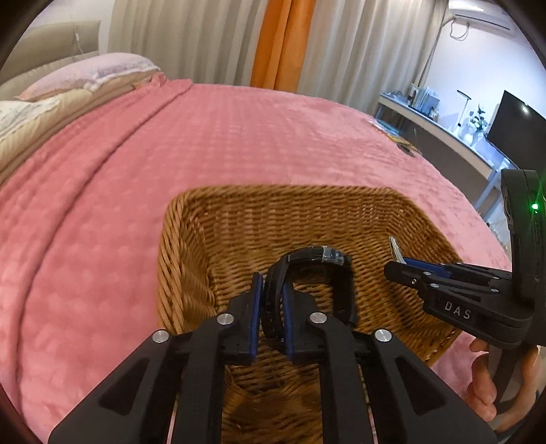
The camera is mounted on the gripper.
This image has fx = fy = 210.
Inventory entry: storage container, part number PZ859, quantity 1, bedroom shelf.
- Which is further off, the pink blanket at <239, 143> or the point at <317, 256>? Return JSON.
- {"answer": "pink blanket"}
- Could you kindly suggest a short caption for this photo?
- Brown container on a pink bed
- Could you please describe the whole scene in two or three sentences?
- A brown, open container with rounded corners sits on a bed with a pink cover, and a black device with a curved black band is in front of it. A hand at the right edge is holding another black piece of equipment. Curtains, a window and a shelf with small items are in the background.
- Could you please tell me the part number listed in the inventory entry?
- The part number is PZ859.
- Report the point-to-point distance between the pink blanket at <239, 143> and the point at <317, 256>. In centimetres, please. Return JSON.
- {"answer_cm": 34.0}
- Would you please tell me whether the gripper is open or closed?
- I'm afraid it isn't clear from this photo whether the gripper is open or closed.
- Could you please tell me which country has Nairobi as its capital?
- Kenya
